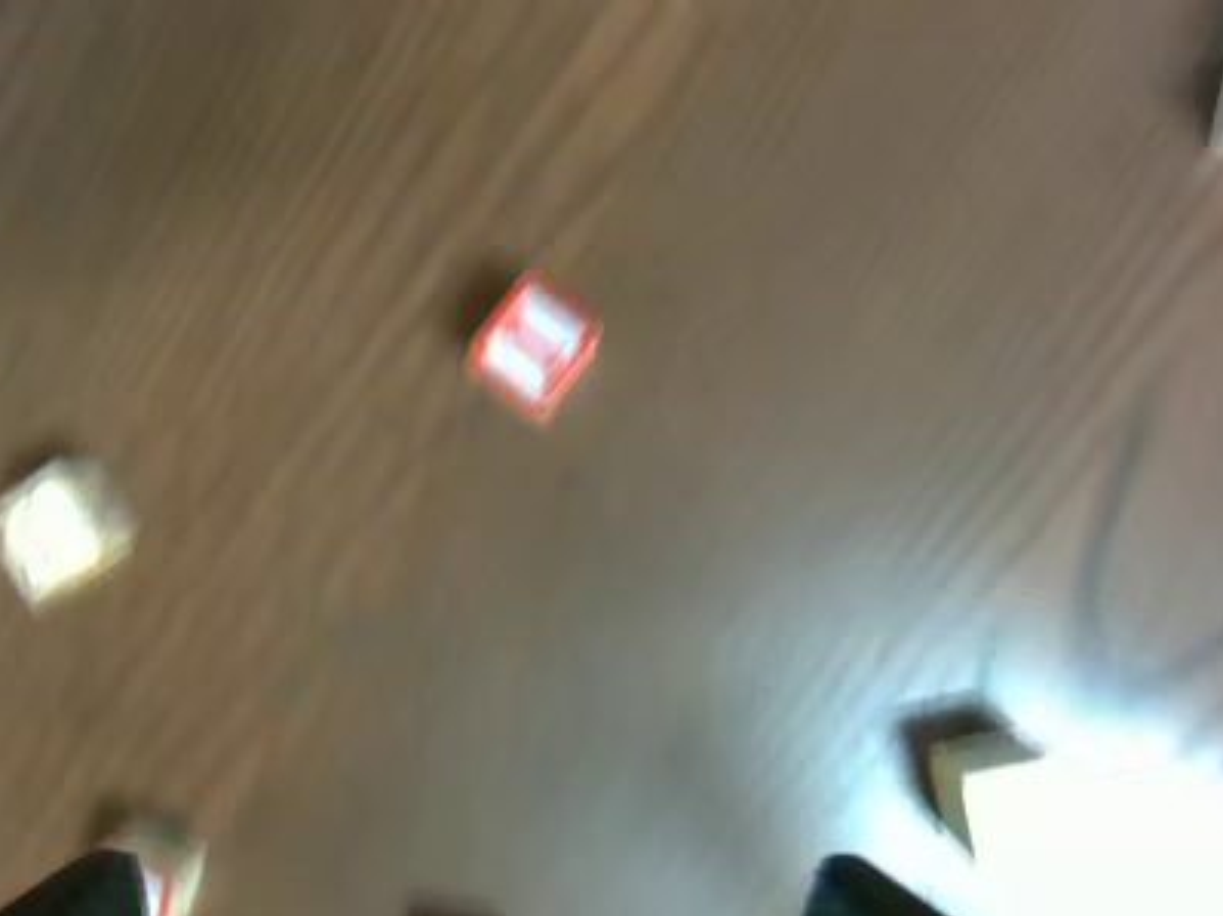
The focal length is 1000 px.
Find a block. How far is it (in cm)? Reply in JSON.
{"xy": [534, 341], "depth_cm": 30.1}
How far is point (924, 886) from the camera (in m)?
0.34
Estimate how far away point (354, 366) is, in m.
0.34
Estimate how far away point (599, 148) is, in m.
0.32
